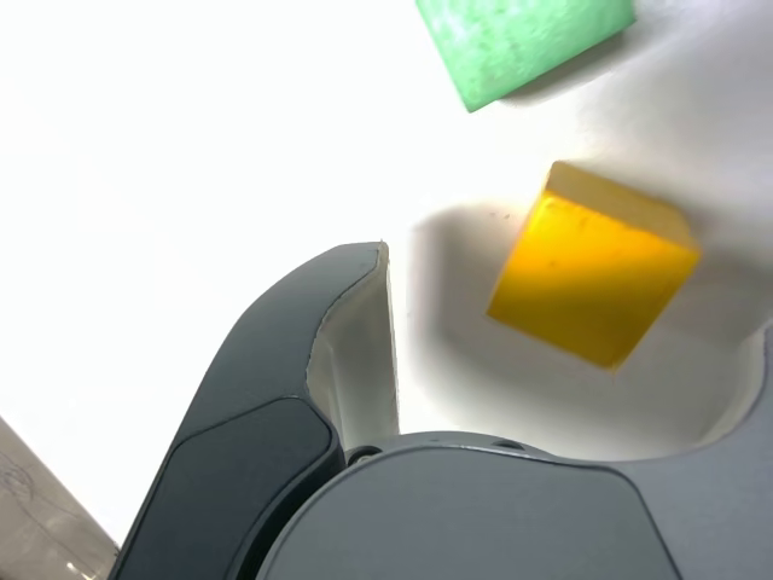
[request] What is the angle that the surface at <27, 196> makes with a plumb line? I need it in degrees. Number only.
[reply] 90
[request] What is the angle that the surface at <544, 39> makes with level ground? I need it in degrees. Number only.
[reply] 12
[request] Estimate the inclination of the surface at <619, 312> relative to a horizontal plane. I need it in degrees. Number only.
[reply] 1
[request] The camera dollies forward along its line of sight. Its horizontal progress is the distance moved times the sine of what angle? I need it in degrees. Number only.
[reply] 34
